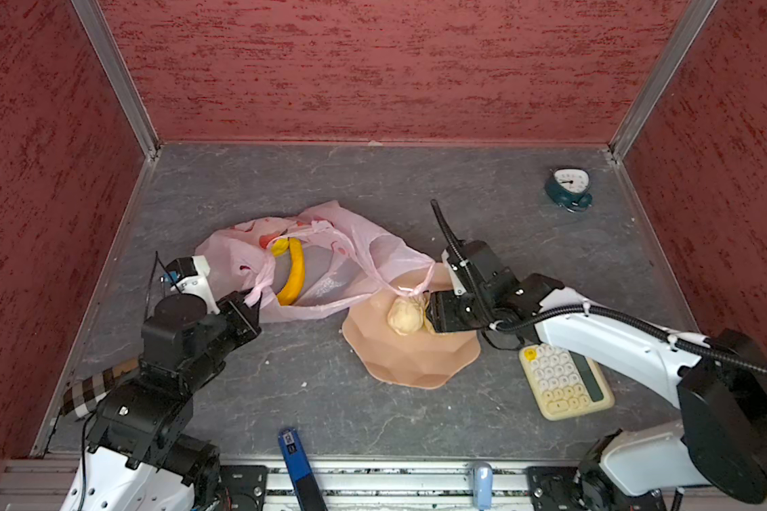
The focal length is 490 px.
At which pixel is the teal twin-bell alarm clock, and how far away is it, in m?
(568, 188), 1.101 m
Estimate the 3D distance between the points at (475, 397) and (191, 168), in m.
0.811
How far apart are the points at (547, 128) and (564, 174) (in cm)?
16.7
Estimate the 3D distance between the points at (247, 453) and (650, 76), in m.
1.112
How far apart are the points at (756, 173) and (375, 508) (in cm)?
84.3
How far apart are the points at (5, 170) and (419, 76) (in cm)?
79.7
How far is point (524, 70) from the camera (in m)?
1.097
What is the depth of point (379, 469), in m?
0.790
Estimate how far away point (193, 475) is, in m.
0.639
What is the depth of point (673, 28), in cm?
101.8
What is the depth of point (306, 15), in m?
0.988
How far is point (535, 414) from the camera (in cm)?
83.5
